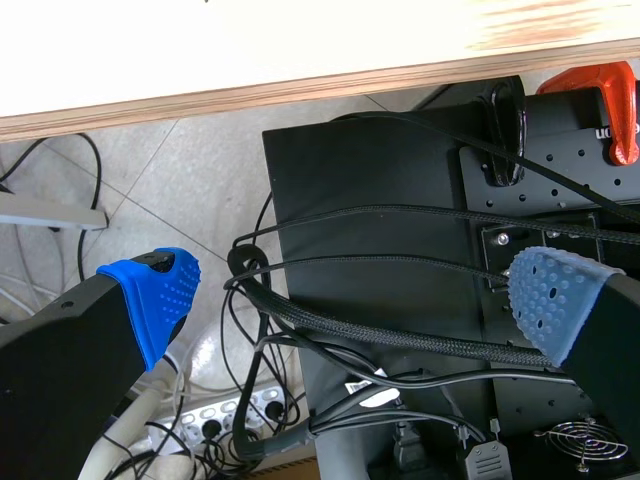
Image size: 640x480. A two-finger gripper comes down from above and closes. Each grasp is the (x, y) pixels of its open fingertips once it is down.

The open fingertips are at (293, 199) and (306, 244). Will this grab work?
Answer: Yes

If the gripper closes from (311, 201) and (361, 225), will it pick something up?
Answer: No

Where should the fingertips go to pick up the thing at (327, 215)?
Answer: [[315, 193], [329, 238]]

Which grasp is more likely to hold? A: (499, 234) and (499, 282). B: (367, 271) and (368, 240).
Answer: B

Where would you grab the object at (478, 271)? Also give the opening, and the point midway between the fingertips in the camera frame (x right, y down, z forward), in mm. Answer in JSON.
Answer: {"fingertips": [[373, 271], [374, 239]], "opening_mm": 26, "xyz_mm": [42, 6, 321]}

